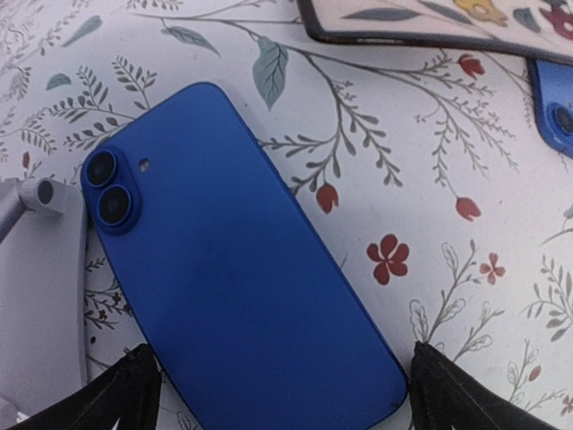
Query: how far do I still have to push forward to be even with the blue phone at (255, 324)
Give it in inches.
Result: 0.3 inches
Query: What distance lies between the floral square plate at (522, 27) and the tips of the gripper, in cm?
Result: 20.4 centimetres
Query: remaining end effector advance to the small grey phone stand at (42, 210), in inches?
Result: 1.0 inches
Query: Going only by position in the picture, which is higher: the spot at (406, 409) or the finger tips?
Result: the finger tips
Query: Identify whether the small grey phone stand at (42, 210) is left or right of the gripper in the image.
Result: left
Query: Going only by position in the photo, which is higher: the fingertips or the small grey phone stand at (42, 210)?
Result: the small grey phone stand at (42, 210)
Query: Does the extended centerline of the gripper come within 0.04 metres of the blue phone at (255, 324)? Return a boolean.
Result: true
